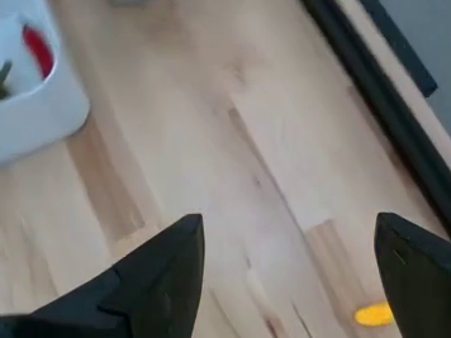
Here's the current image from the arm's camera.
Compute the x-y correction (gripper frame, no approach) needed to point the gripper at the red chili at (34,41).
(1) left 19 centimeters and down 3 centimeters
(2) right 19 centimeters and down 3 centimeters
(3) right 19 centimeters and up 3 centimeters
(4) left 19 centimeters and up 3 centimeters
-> (4)
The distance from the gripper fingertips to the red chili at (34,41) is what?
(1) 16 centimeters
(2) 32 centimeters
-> (2)
